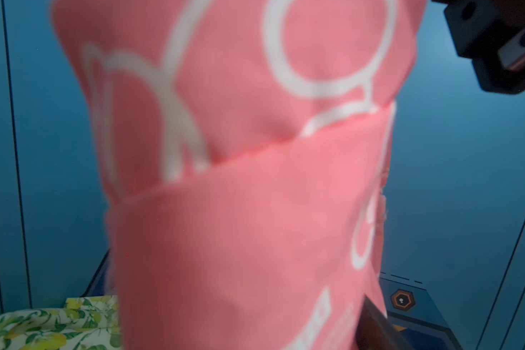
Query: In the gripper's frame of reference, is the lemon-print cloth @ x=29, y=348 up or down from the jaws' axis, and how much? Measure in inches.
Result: 7 down
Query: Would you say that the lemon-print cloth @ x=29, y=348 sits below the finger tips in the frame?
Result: yes
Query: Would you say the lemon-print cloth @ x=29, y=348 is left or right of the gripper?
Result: left
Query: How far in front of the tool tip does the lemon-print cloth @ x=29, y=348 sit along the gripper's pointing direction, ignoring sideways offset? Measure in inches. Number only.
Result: 4
